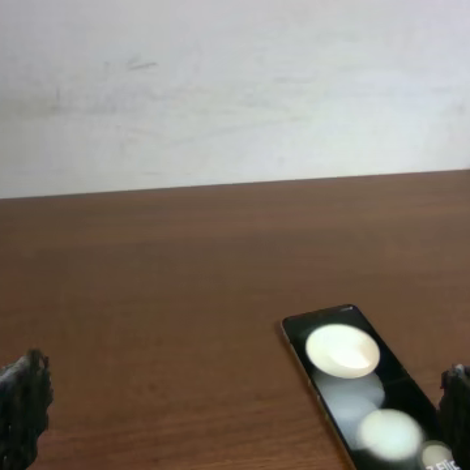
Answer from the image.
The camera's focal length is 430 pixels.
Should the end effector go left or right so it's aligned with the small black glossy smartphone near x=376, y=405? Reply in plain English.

To grasp the small black glossy smartphone near x=376, y=405, the jaws have to slide right.

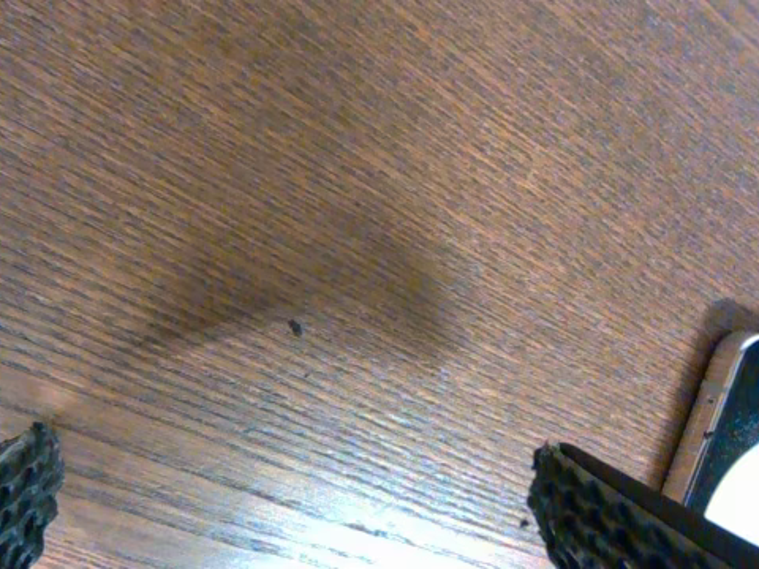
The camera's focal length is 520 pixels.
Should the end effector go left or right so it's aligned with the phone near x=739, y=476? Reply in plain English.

To grasp the phone near x=739, y=476, the jaws have to slide right.

